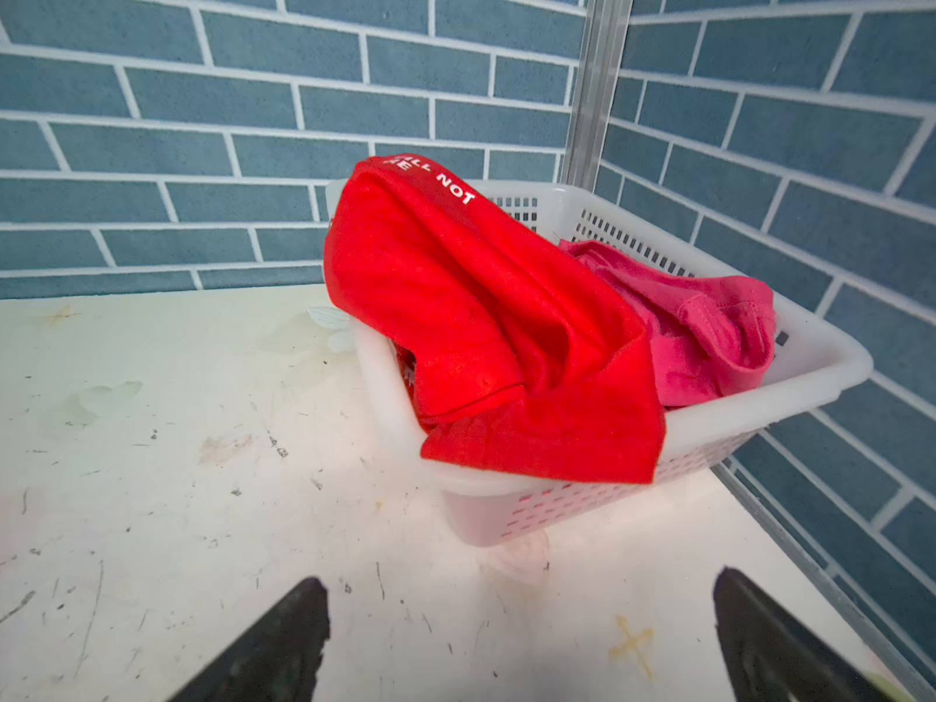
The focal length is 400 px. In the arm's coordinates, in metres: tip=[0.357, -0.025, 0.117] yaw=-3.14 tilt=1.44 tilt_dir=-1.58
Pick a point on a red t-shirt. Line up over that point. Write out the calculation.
Red t-shirt: at (491, 328)
Going straight down, the gripper lands: below the picture
Error right in the picture ~ -0.009 m
Error up in the picture ~ 0.105 m
Picture right, in the arm's axes = (cos(yaw), sin(yaw)) = (cos(-3.14), sin(-3.14)) = (-1.000, -0.002)
Picture up, in the arm's axes = (-sin(yaw), cos(yaw)) = (0.002, -1.000)
Move = error right * picture right + error up * picture up = -0.009 * (-1.000, -0.002) + 0.105 * (0.002, -1.000) = (0.009, -0.105) m
Target = tip + move = (0.357, -0.025) + (0.009, -0.105) = (0.366, -0.130) m
Distance to move = sqrt(0.009**2 + (-0.105)**2) = 0.105 m
Lined up before moving (within 0.02 m)? 0.105 >= 0.02, so no
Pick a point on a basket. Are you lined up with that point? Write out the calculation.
Basket: at (807, 389)
Going straight down, the gripper lands: below the picture
Error right in the picture ~ 0.145 m
Error up in the picture ~ 0.101 m
Picture right, in the arm's axes = (cos(yaw), sin(yaw)) = (cos(-3.14), sin(-3.14)) = (-1.000, -0.002)
Picture up, in the arm's axes = (-sin(yaw), cos(yaw)) = (0.002, -1.000)
Move = error right * picture right + error up * picture up = 0.145 * (-1.000, -0.002) + 0.101 * (0.002, -1.000) = (-0.145, -0.101) m
Target = tip + move = (0.357, -0.025) + (-0.145, -0.101) = (0.212, -0.126) m
Distance to move = sqrt((-0.145)**2 + (-0.101)**2) = 0.177 m
Lined up (within 0.02 m)? 0.177 >= 0.02, so no
